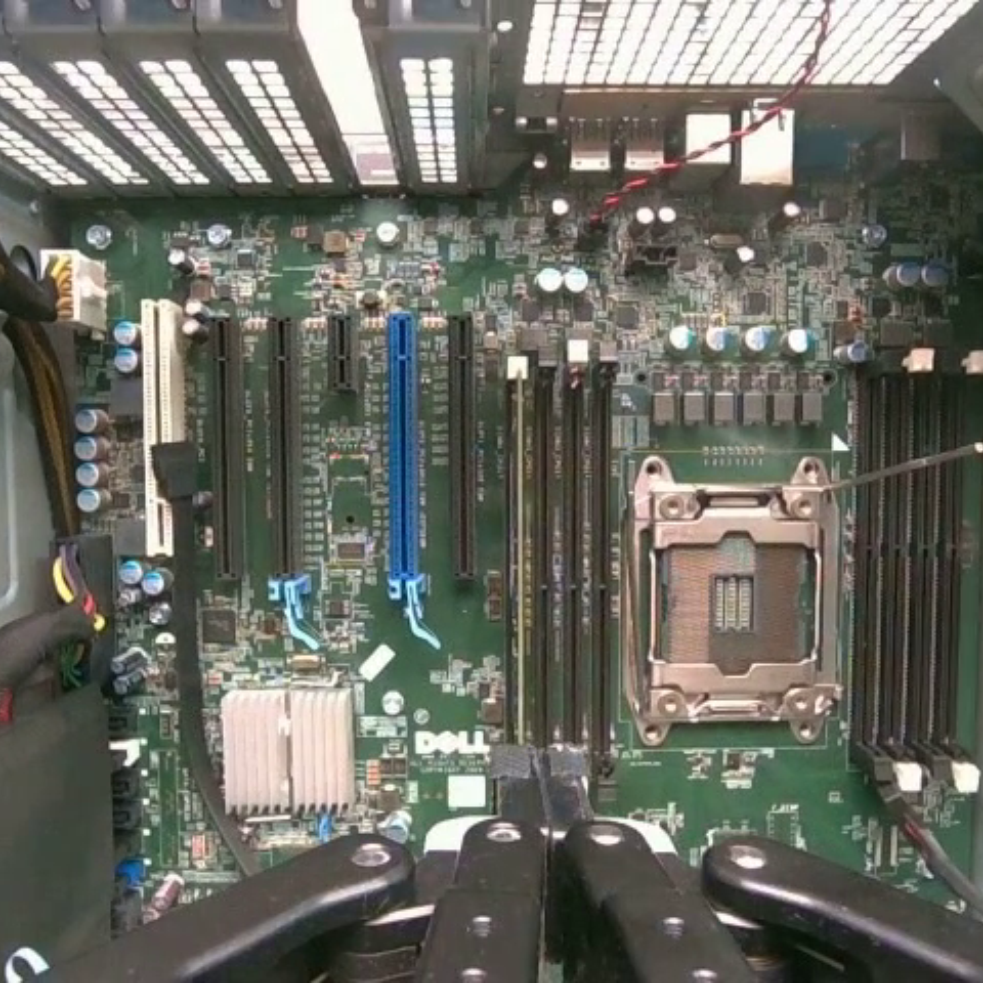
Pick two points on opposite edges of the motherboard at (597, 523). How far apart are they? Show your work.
True span: about 32.0 cm
Edge pixels: (84, 523), (979, 523)
Apparent span = 979 - 84 = 895 px
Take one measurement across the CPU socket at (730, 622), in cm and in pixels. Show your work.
True span: about 8.4 cm
Edge pixels: (729, 483), (731, 718)
Apparent span = sqrt((731 - 729)^2 + (718 - 483)^2) = 235 px
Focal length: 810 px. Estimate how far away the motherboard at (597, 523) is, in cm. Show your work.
Depth = focal length * true span / apparent span = 810 * 32.0 / 895 = 29.0 cm
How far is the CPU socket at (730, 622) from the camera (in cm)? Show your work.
Depth = focal length * true span / apparent span = 810 * 8.4 / 235 = 29.0 cm
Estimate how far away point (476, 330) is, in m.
0.28
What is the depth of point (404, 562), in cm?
27.9
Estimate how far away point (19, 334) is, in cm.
25.1
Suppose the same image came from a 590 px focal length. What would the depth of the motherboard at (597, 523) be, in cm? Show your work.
Depth = focal length * true span / apparent span = 590 * 32.0 / 895 = 21.1 cm
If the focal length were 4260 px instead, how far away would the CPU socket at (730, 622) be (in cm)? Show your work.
Depth = focal length * true span / apparent span = 4260 * 8.4 / 235 = 152.3 cm
